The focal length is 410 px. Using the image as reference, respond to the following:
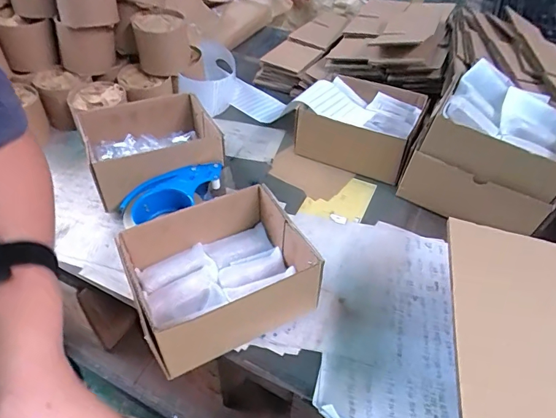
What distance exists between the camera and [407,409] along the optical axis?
1.383 ft

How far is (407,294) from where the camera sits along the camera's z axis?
20.26 inches

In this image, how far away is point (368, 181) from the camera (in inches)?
26.38

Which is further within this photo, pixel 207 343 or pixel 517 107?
pixel 517 107

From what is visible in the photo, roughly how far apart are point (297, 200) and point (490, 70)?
346 mm

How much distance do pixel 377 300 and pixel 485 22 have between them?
643 millimetres

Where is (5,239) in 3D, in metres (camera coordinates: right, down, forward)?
(-0.186, 0.021, 0.280)

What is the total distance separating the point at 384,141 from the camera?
2.021 ft

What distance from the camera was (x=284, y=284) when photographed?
16.21 inches

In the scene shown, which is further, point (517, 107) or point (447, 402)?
point (517, 107)

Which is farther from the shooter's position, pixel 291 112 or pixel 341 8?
pixel 341 8

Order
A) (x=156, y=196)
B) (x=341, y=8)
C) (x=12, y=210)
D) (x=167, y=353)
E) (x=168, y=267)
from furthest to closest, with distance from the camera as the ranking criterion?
(x=341, y=8)
(x=156, y=196)
(x=168, y=267)
(x=167, y=353)
(x=12, y=210)

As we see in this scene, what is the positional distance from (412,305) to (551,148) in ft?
0.984

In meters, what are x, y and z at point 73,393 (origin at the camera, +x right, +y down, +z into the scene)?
(-0.124, 0.112, 0.249)

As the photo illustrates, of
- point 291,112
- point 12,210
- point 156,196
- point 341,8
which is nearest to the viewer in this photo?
point 12,210

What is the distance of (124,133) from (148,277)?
271 mm

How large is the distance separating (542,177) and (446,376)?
0.275m

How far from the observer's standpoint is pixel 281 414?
79.4 cm

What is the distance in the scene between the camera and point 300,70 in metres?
0.794

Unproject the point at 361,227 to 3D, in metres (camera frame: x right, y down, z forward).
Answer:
(0.121, 0.026, 0.597)

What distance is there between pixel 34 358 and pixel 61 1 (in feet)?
2.085

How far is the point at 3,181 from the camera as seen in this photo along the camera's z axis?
0.969 ft

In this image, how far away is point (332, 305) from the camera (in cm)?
50.4
